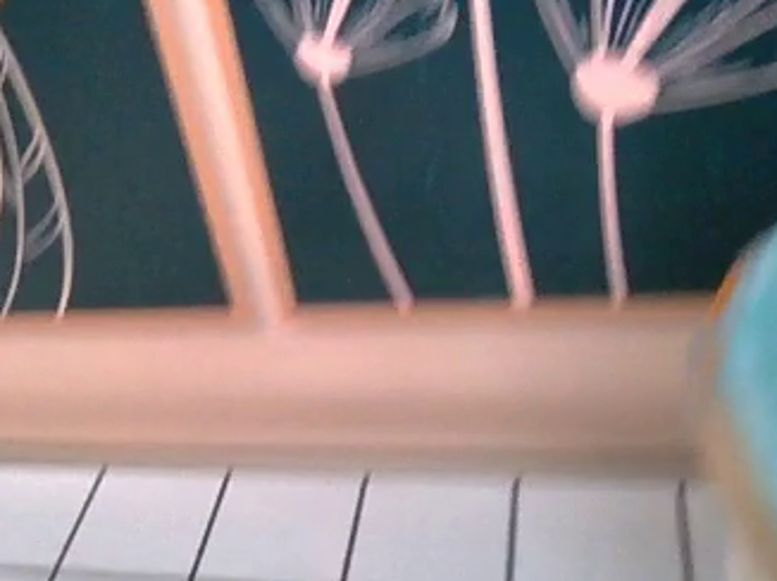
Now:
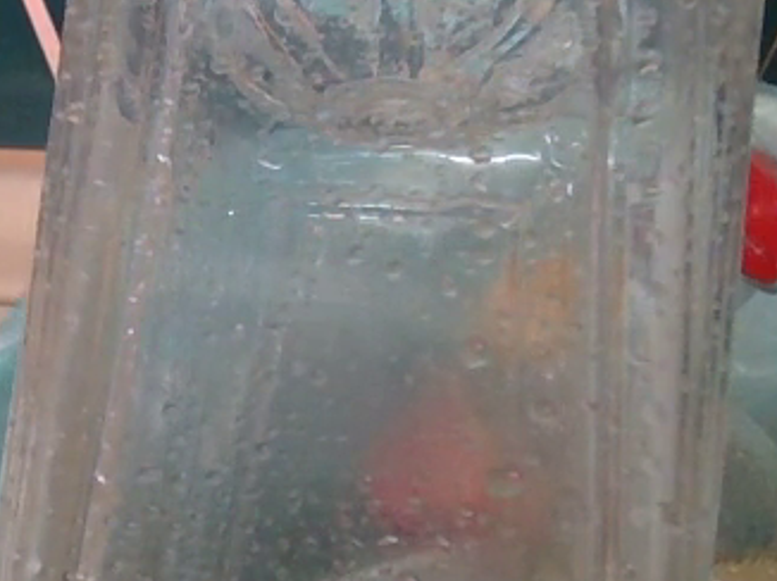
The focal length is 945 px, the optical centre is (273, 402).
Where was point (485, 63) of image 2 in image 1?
out of view
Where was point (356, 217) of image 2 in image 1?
out of view
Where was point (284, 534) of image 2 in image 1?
out of view
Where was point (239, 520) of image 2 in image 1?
out of view
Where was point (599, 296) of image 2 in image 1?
out of view
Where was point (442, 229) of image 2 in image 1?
out of view
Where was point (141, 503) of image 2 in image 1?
out of view
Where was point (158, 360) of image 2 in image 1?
out of view
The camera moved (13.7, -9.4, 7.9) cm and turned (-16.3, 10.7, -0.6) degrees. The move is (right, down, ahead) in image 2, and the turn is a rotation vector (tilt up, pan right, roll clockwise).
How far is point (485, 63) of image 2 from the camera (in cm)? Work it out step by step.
In image 1: out of view, so can't triangulate
Estimated depth ≈ 7.4 cm
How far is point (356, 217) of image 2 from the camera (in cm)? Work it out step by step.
In image 1: out of view, so can't triangulate
Estimated depth ≈ 7.4 cm
